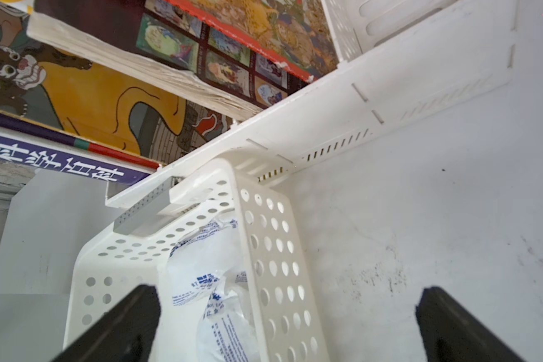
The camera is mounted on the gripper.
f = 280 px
axial distance tip to the white perforated basket at (119, 261) = 131 millimeters
the white perforated basket at (119, 261) offset from gripper (L/R) = 161 millimeters left
